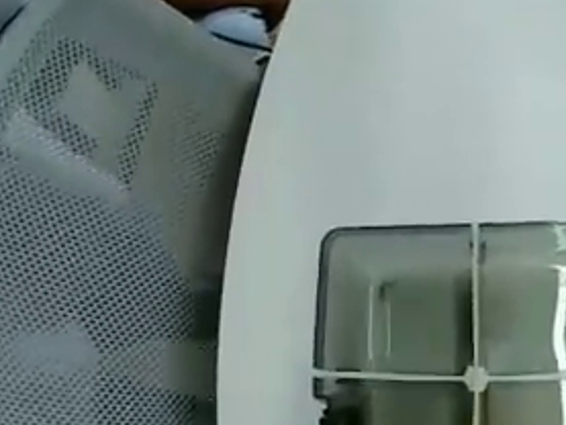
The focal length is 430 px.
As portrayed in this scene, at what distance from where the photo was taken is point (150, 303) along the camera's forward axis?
9.68 inches

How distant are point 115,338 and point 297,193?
13.3 cm

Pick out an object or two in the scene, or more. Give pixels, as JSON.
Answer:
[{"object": "clear plastic box", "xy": [325, 385]}, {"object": "thin clear divider", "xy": [475, 307]}, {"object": "white mesh chair", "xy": [58, 344]}]

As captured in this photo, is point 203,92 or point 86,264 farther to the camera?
point 203,92

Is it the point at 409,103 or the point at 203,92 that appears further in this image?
the point at 203,92

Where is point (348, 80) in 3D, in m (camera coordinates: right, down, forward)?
(0.035, -0.080, 0.254)

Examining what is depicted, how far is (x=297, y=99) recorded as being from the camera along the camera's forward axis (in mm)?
266

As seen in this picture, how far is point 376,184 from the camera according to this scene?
21.6 centimetres

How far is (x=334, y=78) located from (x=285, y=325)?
0.149 metres

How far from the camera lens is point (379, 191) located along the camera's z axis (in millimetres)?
214

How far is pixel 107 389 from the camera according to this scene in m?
0.216

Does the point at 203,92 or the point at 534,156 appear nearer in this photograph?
the point at 534,156

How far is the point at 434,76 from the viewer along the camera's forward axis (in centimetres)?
22.9

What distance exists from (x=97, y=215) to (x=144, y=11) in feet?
0.404

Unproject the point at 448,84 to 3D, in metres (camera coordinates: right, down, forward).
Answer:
(0.087, -0.074, 0.222)

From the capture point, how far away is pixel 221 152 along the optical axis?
284 millimetres

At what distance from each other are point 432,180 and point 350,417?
0.119 meters

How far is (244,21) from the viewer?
2.351 feet
